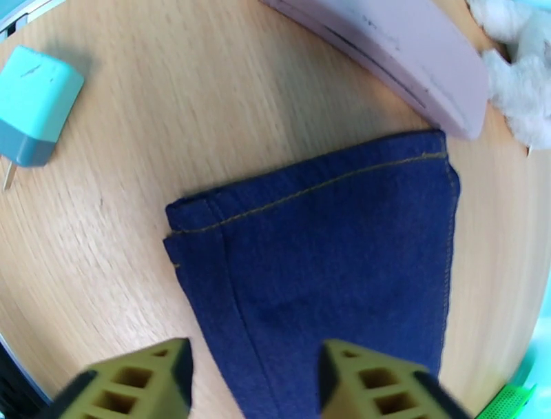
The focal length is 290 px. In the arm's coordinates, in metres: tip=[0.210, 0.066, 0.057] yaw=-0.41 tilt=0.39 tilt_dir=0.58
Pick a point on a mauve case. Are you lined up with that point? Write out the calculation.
Mauve case: at (406, 41)
Going straight down, the gripper lands at: (242, 298)
Error right in the image ≈ 0.075 m
Error up in the image ≈ 0.128 m
Image right, in the arm's axes = (cos(yaw), sin(yaw)) = (cos(-0.41), sin(-0.41)) = (0.917, -0.399)
Image up, in the arm's axes = (-sin(yaw), cos(yaw)) = (0.399, 0.917)
Move = error right × image right + error up × image up = 0.075 × (0.917, -0.399) + 0.128 × (0.399, 0.917) = (0.120, 0.087) m
New position = tip + move = (0.210, 0.066) + (0.120, 0.087) = (0.330, 0.153) m
Length of the move = √(0.120² + 0.087²) = 0.148 m
Lined up (within 0.02 m)? 0.148 ≥ 0.02, so no
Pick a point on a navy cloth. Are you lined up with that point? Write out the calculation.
Navy cloth: at (328, 246)
Going straight down, the gripper lands at: (242, 298)
Error right in the image ≈ 0.043 m
Error up in the image ≈ 0.023 m
Image right, in the arm's axes = (cos(yaw), sin(yaw)) = (cos(-0.41), sin(-0.41)) = (0.917, -0.399)
Image up, in the arm's axes = (-sin(yaw), cos(yaw)) = (0.399, 0.917)
Move = error right × image right + error up × image up = 0.043 × (0.917, -0.399) + 0.023 × (0.399, 0.917) = (0.049, 0.004) m
New position = tip + move = (0.210, 0.066) + (0.049, 0.004) = (0.259, 0.070) m
Length of the move = √(0.049² + 0.004²) = 0.049 m
Lined up (within 0.02 m)? 0.049 ≥ 0.02, so no
